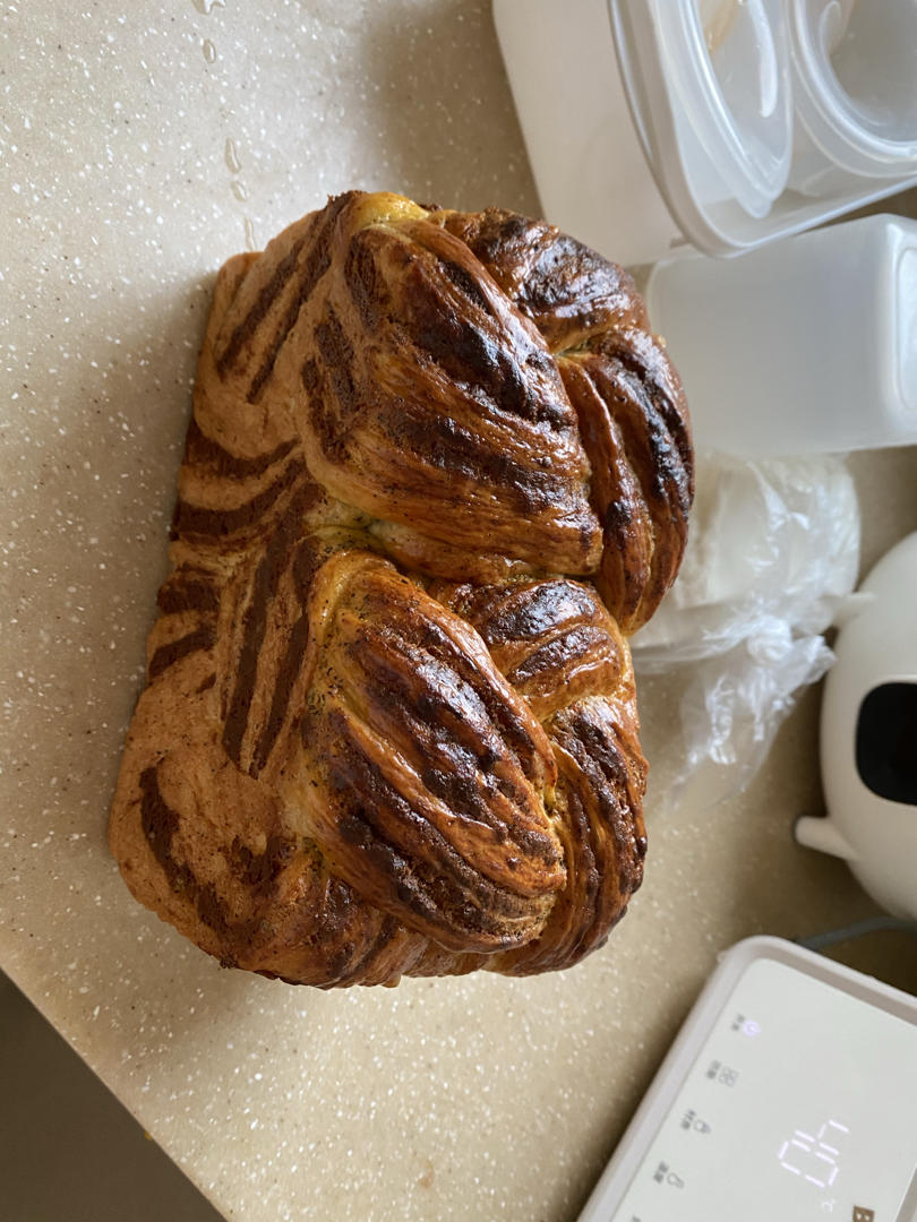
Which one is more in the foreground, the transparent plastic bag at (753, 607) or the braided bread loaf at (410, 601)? Should be the braided bread loaf.
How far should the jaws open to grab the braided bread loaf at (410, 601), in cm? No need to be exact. Close to 11 centimetres.
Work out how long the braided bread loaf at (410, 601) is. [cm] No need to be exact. Roughly 18 centimetres.
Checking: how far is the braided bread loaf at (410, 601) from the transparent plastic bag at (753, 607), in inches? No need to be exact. Approximately 9 inches.
